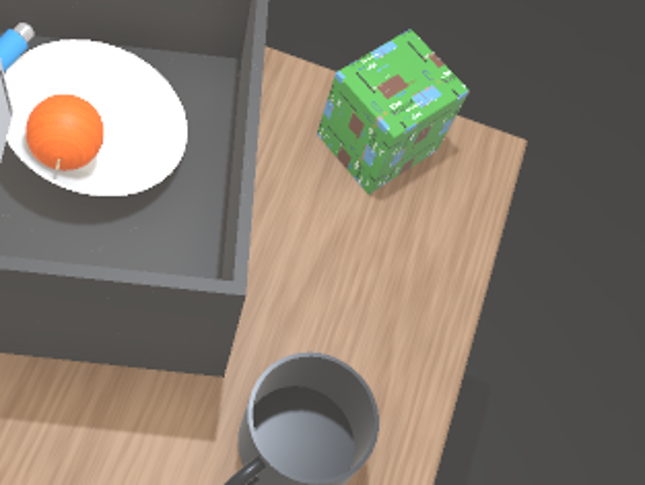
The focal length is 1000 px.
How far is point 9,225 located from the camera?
786 millimetres

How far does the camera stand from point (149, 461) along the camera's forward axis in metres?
0.73

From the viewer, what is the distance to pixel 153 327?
2.219 feet

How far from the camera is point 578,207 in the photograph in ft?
6.05

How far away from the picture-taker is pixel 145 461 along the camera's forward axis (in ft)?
2.41

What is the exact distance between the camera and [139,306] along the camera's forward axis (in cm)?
64.3

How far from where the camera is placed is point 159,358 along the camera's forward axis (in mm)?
736

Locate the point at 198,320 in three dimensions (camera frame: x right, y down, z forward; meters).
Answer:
(-0.082, 0.052, 0.661)

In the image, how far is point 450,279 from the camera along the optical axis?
836mm

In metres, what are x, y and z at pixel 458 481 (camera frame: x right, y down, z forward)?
(0.203, 0.363, 1.603)

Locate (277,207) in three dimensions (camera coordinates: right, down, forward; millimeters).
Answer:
(-38, -29, 836)

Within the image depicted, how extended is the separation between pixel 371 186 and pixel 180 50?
0.21 meters

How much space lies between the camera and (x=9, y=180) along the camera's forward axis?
802 millimetres
